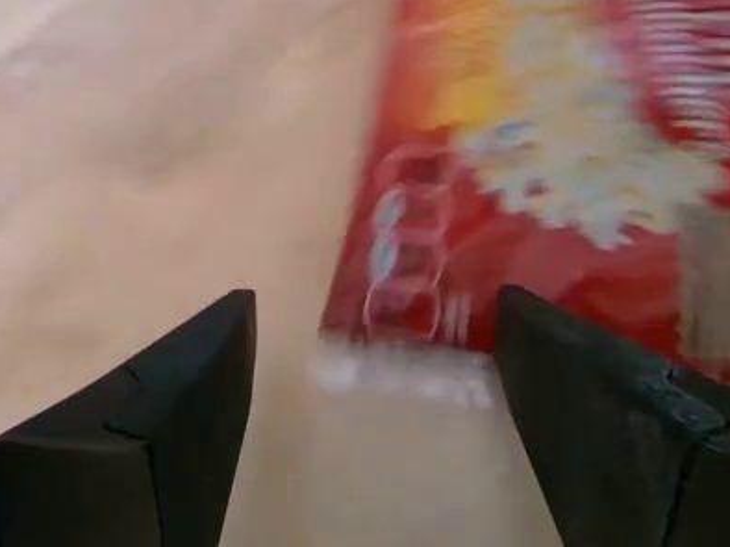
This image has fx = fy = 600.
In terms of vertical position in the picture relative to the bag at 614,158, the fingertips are further down.
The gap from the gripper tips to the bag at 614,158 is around 57 millimetres.
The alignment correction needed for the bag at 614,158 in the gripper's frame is 47 millimetres to the right and 26 millimetres up.
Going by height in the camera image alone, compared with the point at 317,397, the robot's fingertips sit higher.
